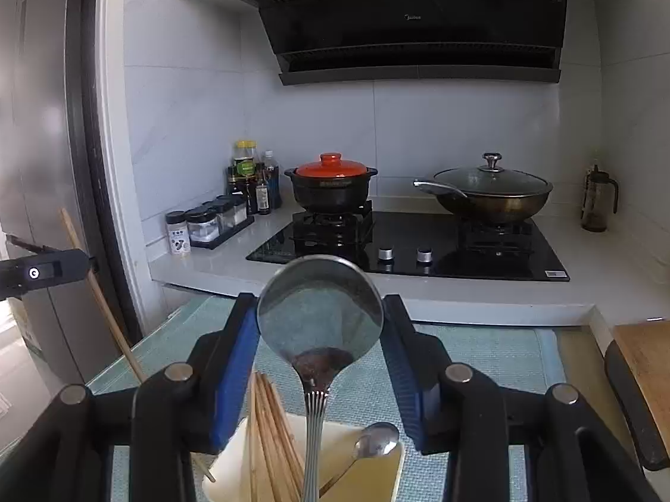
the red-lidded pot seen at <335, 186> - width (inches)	8.2
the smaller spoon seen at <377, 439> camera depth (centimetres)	28.2
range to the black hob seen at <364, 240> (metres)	0.938
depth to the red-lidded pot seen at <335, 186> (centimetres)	90.4
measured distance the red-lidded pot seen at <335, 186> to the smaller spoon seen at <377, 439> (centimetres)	67.4
